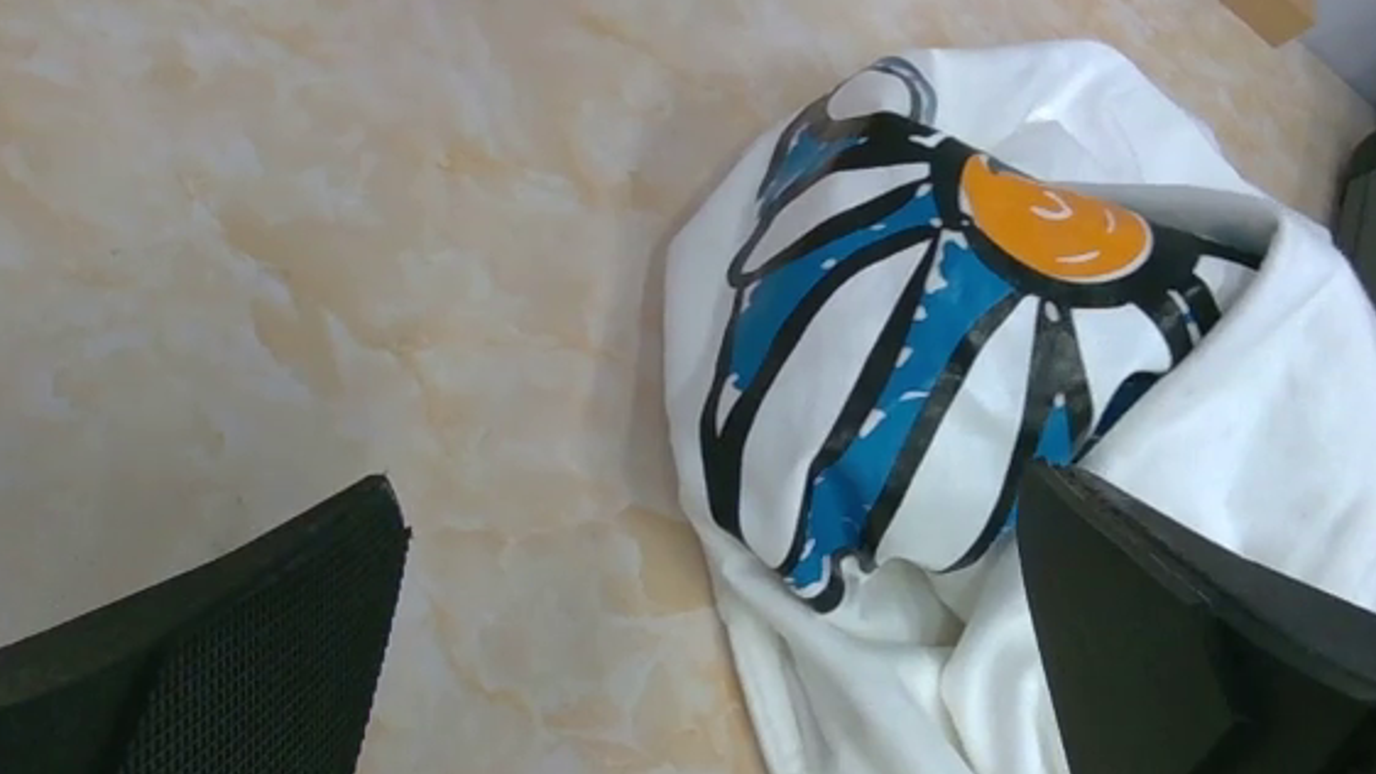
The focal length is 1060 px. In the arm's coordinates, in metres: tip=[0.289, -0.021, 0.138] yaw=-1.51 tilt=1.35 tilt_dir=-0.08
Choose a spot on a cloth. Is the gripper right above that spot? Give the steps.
Cloth: pixel (1257, 439)
Where the gripper would land: (437, 633)
Offset right in the image ≈ 0.161 m
Offset up in the image ≈ 0.044 m
Image right, in the arm's axes = (cos(yaw), sin(yaw)) = (cos(-1.51), sin(-1.51)) = (0.061, -0.998)
Image up, in the arm's axes = (-sin(yaw), cos(yaw)) = (0.998, 0.061)
Move = offset right × image right + offset up × image up = 0.161 × (0.061, -0.998) + 0.044 × (0.998, 0.061) = (0.054, -0.158) m
Target = tip + move = (0.289, -0.021) + (0.054, -0.158) = (0.343, -0.179) m
Length of the move = √(0.054² + (-0.158)²) = 0.167 m
Lined up (within 0.02 m)? 0.167 ≥ 0.02, so no
